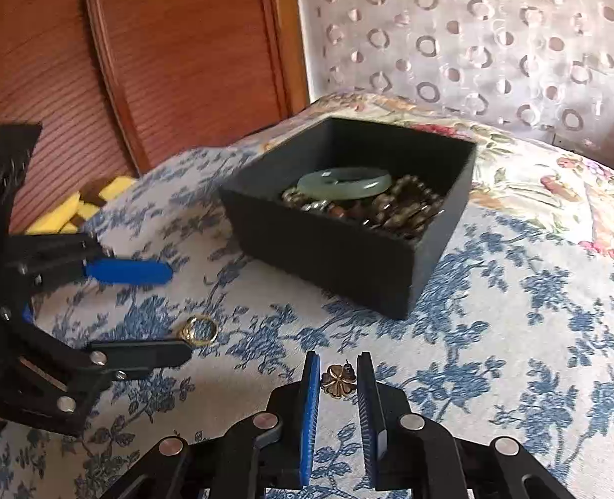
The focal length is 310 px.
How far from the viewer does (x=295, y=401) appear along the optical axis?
85 millimetres

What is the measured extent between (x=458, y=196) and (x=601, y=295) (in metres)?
0.13

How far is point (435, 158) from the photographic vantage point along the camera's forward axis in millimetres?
207

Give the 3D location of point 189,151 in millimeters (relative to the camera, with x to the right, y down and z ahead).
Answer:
(-174, -146, 413)

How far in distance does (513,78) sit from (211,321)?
6.489ft

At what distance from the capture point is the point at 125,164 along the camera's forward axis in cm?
80.6

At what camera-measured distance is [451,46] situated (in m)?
1.40

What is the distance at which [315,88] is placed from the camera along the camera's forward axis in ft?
6.99

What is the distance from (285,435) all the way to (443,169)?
0.668 ft

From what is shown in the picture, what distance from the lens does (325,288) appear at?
17.9cm

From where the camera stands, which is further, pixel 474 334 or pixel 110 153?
pixel 110 153

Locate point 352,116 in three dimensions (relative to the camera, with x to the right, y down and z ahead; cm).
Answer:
(17.0, -53.7, 114.1)

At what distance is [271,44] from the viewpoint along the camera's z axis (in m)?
1.07

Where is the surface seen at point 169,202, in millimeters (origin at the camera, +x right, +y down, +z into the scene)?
(-147, -53, 304)

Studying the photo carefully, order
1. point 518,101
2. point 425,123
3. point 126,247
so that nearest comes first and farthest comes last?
point 126,247 < point 425,123 < point 518,101

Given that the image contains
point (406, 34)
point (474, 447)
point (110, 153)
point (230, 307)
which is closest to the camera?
point (474, 447)

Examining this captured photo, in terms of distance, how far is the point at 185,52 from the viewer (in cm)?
79.9

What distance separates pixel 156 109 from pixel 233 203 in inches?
34.01

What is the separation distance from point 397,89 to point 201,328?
2.08 metres

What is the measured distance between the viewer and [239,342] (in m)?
0.16

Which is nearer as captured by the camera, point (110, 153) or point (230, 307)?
point (230, 307)

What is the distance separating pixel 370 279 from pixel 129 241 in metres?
0.24

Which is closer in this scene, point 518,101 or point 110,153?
point 110,153
